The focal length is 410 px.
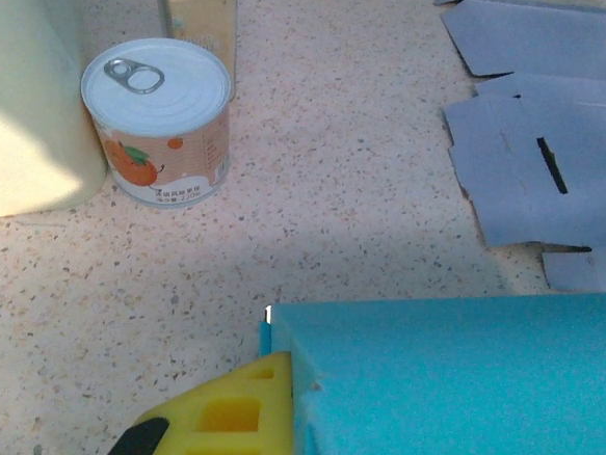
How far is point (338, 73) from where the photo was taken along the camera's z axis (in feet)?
1.103

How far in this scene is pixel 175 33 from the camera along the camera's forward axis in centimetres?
23.9

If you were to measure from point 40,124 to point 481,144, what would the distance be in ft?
0.897

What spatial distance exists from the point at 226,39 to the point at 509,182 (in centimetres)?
20.7

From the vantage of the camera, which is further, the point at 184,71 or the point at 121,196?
the point at 121,196

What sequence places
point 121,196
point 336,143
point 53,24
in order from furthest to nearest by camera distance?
point 336,143 > point 121,196 > point 53,24

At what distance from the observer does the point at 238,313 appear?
212mm

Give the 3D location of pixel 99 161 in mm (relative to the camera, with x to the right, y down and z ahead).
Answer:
(-118, -38, 230)

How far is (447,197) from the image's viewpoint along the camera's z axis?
0.278 meters

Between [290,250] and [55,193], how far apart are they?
0.135 m

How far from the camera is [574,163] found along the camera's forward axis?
0.291m

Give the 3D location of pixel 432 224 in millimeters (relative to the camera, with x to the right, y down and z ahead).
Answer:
(84, -2, 263)

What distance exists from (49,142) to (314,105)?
0.184 m

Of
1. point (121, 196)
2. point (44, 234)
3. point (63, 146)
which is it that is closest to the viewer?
point (63, 146)

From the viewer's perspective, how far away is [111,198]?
9.41 inches

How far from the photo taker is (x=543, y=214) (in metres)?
0.261

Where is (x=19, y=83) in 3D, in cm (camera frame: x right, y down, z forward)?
(-11.8, -6.0, 16.3)

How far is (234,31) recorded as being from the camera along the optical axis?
25.2 cm

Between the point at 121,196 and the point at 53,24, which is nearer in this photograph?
the point at 53,24

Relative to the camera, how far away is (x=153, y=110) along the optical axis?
0.655 feet

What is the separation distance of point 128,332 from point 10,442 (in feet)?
0.205

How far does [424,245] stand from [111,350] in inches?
7.30
